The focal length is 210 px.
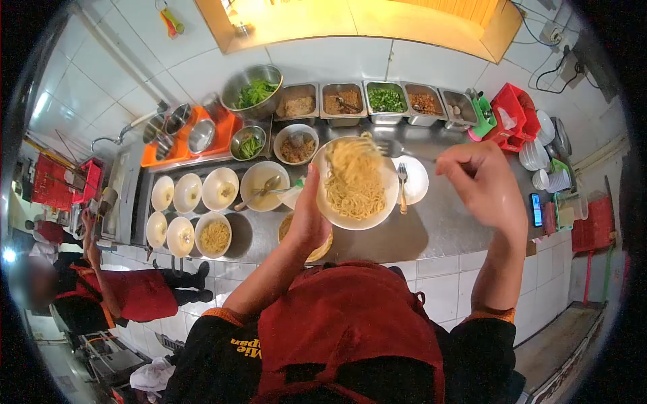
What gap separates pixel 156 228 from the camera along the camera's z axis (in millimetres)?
692

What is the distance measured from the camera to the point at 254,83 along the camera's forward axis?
24.92 inches

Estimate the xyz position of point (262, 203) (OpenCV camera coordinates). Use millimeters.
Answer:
(-191, 2, 680)

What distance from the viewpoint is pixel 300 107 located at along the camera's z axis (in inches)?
29.89

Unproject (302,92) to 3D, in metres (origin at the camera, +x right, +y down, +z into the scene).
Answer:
(-0.067, -0.438, 0.742)

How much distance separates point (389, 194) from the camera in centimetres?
35.2

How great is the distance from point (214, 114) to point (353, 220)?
622mm

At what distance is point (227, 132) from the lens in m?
0.653

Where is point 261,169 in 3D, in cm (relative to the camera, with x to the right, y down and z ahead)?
(-20.8, -12.0, 72.6)

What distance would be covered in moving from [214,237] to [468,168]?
2.323 feet

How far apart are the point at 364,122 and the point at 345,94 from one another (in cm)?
13.7

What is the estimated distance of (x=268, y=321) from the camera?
0.257 metres

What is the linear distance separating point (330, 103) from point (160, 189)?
81.1 cm

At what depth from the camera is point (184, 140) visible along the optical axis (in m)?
0.653

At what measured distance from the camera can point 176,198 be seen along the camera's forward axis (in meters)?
0.700

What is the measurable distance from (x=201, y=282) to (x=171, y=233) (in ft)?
3.402

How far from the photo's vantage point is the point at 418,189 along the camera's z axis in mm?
638

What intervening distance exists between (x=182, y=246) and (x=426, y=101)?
3.672 feet
